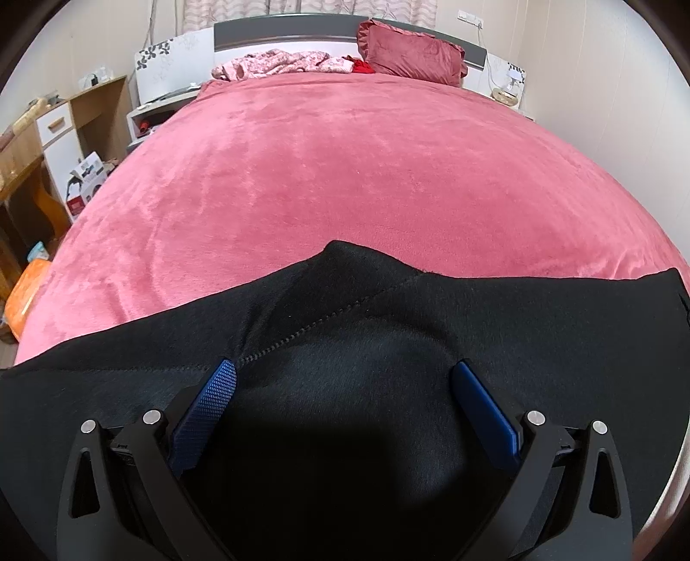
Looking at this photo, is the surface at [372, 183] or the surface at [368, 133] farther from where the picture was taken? the surface at [368, 133]
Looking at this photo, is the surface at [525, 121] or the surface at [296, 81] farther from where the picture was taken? the surface at [525, 121]
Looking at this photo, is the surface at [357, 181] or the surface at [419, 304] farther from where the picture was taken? the surface at [357, 181]
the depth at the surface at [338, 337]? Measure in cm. 11.5 centimeters
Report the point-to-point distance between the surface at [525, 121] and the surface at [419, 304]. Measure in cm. 120.1 centimeters
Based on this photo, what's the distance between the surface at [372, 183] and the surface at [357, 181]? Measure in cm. 1.3 centimeters
